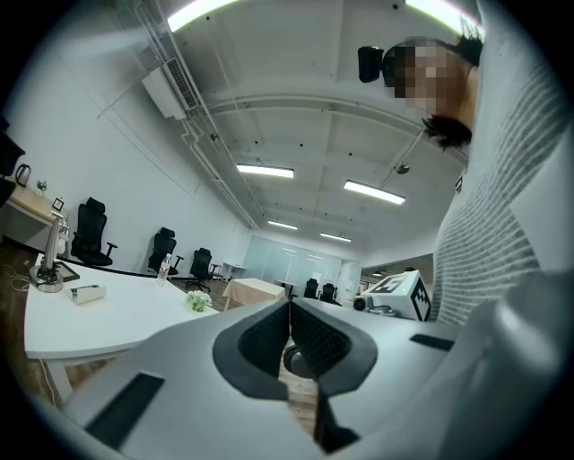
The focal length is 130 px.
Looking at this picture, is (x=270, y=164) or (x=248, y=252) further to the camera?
(x=248, y=252)

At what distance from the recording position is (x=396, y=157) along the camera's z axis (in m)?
2.015

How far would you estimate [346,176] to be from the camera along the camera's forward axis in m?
2.968

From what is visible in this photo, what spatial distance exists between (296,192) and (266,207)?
170.9 cm

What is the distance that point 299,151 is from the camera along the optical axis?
8.884ft

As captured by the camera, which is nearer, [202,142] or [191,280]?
[202,142]

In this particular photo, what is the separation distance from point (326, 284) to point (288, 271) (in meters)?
1.612

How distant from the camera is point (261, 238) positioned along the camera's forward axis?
6.039 metres

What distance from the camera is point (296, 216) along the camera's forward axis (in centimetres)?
563.5

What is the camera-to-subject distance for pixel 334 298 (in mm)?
4958

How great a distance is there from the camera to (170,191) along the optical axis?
2.258 metres

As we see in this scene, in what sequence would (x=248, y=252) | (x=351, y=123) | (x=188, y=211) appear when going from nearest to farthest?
(x=351, y=123), (x=188, y=211), (x=248, y=252)

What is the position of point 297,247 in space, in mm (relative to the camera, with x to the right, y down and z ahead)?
(393, 692, 5718)

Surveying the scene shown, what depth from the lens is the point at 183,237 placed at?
284.6cm

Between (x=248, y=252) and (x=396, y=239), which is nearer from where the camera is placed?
(x=396, y=239)

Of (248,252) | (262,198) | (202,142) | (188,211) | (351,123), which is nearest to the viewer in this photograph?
(351,123)

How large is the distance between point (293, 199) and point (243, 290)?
354.7 centimetres

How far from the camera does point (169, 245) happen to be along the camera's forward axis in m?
2.301

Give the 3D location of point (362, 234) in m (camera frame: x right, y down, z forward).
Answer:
(3.287, 0.159, 5.518)

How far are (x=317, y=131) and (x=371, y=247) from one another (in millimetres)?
4793

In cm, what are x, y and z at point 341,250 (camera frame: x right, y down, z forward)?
(225.6, 80.3, 549.4)

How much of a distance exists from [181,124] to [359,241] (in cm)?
692.4

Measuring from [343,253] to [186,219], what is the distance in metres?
5.627
